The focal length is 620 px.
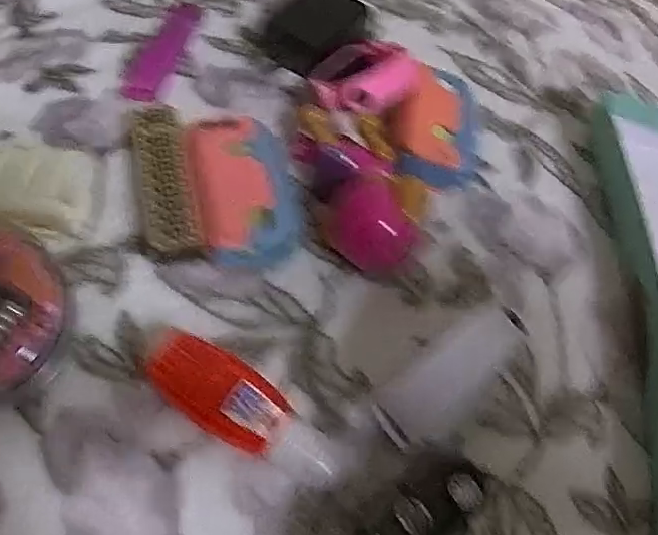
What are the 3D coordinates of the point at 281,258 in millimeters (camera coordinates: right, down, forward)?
(-21, -4, 274)

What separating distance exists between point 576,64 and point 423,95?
0.201 meters

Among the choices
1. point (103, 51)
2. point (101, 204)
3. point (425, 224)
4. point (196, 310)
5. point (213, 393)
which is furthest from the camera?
point (103, 51)

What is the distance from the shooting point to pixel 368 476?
24.7cm

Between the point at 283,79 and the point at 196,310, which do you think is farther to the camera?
the point at 283,79

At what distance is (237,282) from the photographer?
28.4cm

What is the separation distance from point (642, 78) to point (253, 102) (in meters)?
0.335

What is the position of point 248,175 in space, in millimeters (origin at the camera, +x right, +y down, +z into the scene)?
(-36, -42, 279)

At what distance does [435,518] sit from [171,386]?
10.8 cm

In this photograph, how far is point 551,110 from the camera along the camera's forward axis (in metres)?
0.396

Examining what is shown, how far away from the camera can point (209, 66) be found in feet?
1.168

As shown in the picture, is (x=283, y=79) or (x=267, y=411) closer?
(x=267, y=411)

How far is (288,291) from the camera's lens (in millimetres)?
286

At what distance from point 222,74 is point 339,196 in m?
0.130

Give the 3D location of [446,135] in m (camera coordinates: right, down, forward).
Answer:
(0.063, -0.068, 0.311)

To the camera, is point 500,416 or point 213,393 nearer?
point 213,393

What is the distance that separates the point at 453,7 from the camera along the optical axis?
0.438 m

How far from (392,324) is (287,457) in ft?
0.265

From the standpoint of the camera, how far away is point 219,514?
0.749ft

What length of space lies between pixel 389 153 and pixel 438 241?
52 mm

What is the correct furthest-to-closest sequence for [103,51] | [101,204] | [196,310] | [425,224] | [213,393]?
1. [103,51]
2. [425,224]
3. [101,204]
4. [196,310]
5. [213,393]

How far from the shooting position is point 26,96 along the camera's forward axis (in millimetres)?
326

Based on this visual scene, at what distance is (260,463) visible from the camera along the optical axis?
0.796 ft
